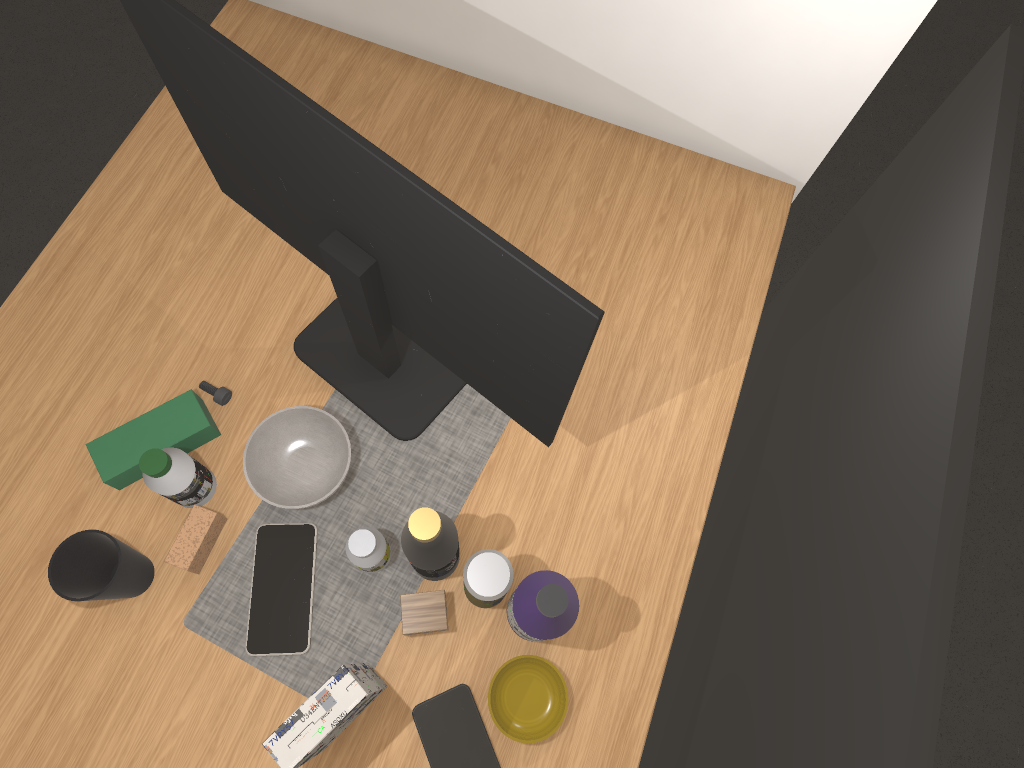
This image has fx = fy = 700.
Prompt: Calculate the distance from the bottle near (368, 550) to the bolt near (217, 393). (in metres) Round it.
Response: 0.31 meters

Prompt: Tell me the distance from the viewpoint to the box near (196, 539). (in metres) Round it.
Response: 0.81 meters

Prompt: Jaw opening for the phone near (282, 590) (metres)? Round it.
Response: 0.07 meters

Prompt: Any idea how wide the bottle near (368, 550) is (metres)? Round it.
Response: 0.04 meters

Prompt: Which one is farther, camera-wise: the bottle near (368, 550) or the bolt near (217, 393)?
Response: The bolt

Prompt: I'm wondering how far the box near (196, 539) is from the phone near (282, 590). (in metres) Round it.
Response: 0.12 meters

